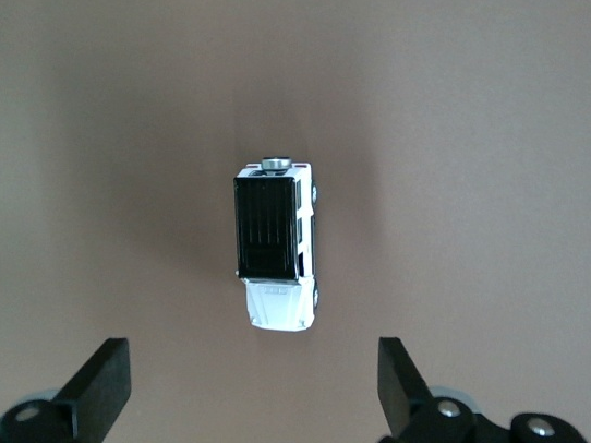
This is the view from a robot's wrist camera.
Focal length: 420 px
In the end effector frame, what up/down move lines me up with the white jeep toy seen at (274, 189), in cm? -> up: 5.0
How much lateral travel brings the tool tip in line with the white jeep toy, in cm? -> right: 0.5
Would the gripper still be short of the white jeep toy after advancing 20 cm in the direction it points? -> Nope.
